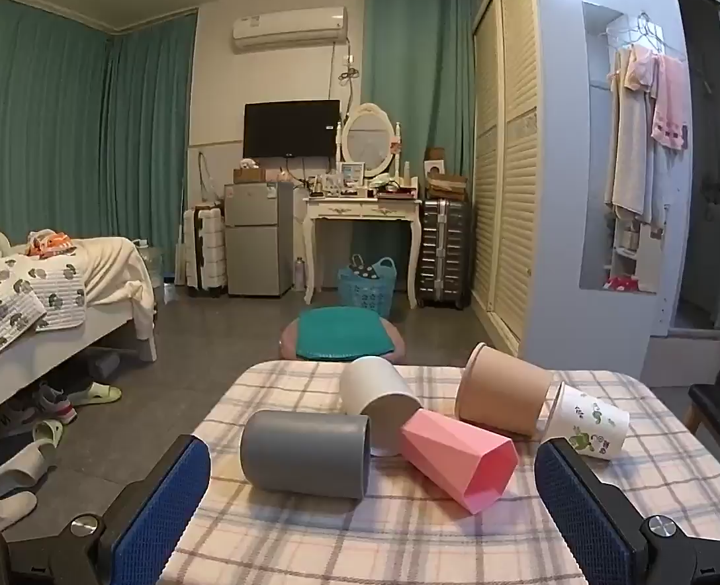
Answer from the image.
Prompt: I want to know how far the checked cloth seen at x=386, y=540 is from the camera. In inches, please. Roughly is fine. Return JSON.
Response: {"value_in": 11}

Prompt: Looking at this photo, what's the depth of the point at x=601, y=138? In inches, please. Roughly is fine. Return JSON.
Response: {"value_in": 52}

Prompt: How far away from the viewer does the point at x=369, y=66 sit? In inches, please. Roughly is fine. Return JSON.
Response: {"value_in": 108}

Prompt: Locate a white cup with one point. Return JSON.
Response: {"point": [378, 402]}

Prompt: Work out how much farther the point at x=709, y=304 lies from the camera than the teal-cushioned stool seen at x=343, y=335 does. In inches, please. Roughly is fine. Return JSON.
Response: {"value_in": 48}

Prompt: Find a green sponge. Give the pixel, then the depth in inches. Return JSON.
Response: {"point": null, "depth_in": null}

Prompt: Point to a grey cup, then give the depth in inches. Return JSON.
Response: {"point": [307, 454], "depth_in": 12}

